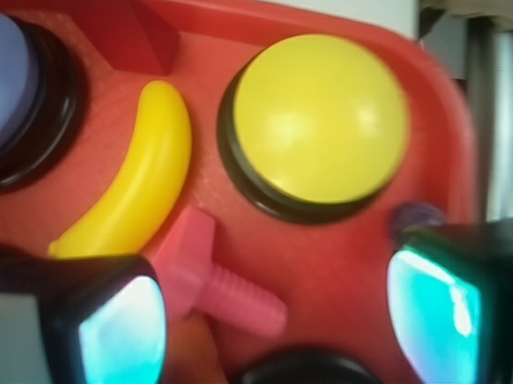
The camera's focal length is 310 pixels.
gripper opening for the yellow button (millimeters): 72
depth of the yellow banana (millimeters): 120
